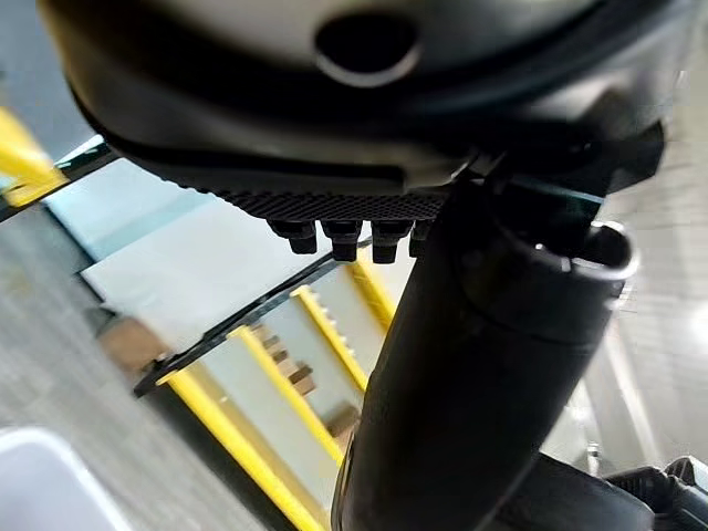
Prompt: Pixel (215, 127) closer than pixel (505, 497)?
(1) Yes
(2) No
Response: 1

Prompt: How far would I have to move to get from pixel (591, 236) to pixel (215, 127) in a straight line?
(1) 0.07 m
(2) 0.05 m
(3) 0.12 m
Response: 1

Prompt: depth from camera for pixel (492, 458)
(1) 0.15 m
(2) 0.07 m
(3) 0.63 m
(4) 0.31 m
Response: 2

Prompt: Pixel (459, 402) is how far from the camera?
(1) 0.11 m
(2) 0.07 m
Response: 2

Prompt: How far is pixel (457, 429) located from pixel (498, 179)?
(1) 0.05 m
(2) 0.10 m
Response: 1

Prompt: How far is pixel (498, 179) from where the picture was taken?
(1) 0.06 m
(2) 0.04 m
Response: 1

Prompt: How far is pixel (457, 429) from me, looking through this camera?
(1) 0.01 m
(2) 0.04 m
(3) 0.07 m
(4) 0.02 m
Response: 3

